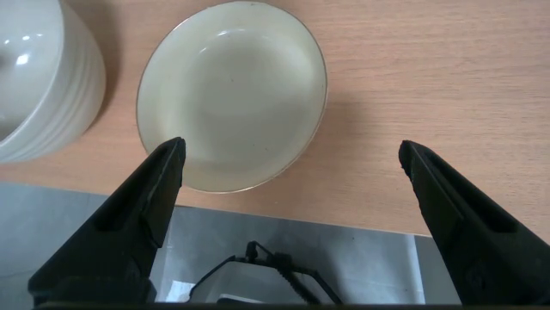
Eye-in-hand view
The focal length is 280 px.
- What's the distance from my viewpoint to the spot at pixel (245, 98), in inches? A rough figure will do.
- 9 inches.
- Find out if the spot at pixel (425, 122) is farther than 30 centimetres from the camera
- No.
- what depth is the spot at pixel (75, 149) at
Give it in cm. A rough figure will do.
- 27 centimetres.
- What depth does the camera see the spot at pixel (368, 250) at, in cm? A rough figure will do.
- 92 centimetres.
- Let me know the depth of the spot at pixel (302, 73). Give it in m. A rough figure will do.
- 0.23 metres.
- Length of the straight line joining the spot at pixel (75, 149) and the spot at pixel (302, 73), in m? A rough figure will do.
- 0.23 metres.
